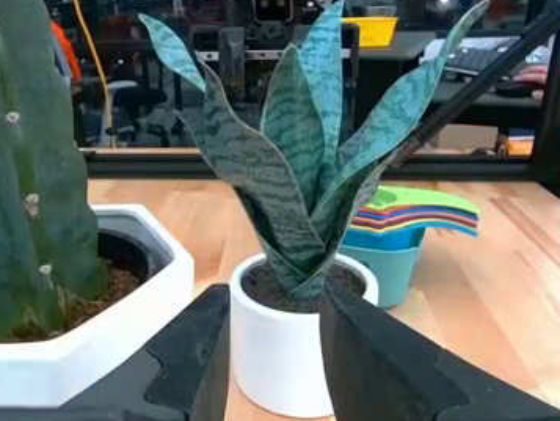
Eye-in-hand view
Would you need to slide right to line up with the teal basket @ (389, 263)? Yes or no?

Yes.

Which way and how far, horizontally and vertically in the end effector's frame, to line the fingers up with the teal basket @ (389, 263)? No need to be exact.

12cm to the right and 12cm down.

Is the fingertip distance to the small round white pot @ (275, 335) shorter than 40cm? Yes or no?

Yes.

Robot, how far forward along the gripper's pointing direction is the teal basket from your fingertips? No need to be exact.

About 28cm.

